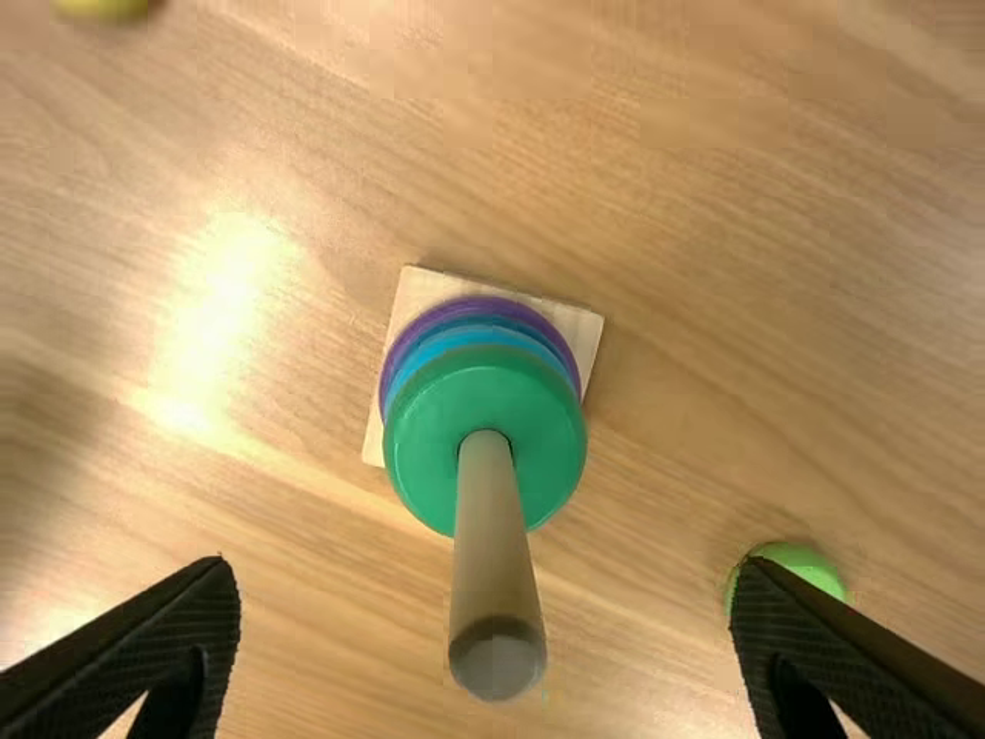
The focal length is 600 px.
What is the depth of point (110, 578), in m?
0.280
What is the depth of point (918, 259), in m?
0.255
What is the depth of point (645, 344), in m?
0.261
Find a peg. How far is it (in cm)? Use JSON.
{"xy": [496, 562], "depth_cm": 9.7}
